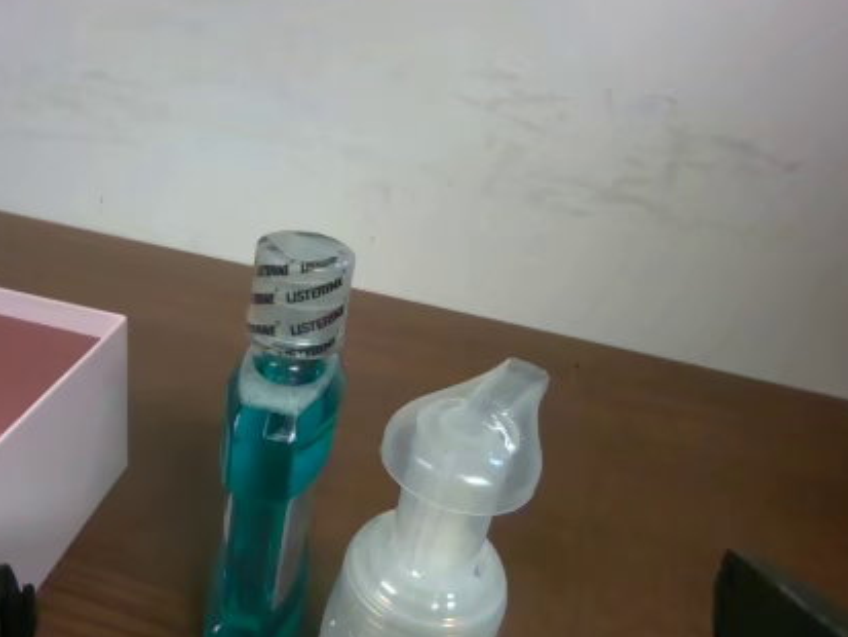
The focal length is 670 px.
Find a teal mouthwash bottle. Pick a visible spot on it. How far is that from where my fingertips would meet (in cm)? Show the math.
Where the fingertips would meet: at (341, 602), depth ≈ 9.5 cm
Teal mouthwash bottle: at (288, 381), depth ≈ 21.2 cm
Forward = object depth - fingertip depth = 21.2 - 9.5 = 11.7 cm
Right of the fingertips ≈ -1.7 cm
Down from the fingertips ≈ -2.7 cm
Distance = √(forward² + right² + down²) = √(11.7² + (-1.7)² + (-2.7)²) = 12.1 cm
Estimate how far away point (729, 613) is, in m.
0.090
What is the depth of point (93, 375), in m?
0.300
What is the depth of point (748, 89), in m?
0.510
